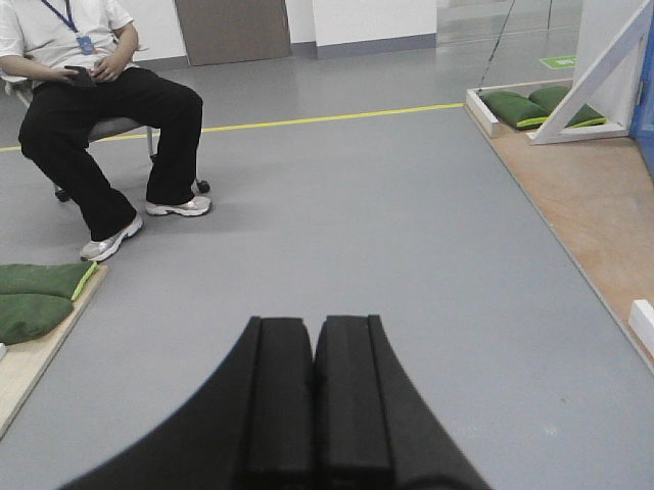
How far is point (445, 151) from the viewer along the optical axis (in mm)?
2302

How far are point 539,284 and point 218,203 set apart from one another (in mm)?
1271

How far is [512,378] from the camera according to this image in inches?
46.14

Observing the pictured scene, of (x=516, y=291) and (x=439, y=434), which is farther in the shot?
(x=516, y=291)

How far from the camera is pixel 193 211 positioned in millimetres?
2035

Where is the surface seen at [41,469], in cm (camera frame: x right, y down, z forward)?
(-59.7, 53.9, 110.8)

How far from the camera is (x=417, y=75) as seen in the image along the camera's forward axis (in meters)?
3.398

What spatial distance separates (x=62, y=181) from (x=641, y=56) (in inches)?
87.57

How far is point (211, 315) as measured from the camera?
4.899 ft

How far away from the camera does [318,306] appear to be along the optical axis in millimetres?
1471

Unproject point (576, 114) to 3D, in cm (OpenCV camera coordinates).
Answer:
(116.5, -47.9, 227.2)

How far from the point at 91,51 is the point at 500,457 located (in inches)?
74.68

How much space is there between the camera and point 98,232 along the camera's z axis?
1.849 meters

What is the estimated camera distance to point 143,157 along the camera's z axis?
104.99 inches

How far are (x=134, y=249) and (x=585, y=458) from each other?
1.531 metres

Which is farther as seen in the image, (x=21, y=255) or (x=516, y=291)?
(x=21, y=255)

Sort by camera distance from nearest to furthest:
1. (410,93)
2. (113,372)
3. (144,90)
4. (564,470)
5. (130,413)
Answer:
1. (564,470)
2. (130,413)
3. (113,372)
4. (144,90)
5. (410,93)

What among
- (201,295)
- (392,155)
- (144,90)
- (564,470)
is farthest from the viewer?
(392,155)

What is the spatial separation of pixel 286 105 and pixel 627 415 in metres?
2.551

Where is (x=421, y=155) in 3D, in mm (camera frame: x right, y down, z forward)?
(482, -303, 2298)

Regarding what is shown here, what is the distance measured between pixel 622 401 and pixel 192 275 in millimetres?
1238

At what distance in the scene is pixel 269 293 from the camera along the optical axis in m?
1.552

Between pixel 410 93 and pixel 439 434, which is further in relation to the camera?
pixel 410 93
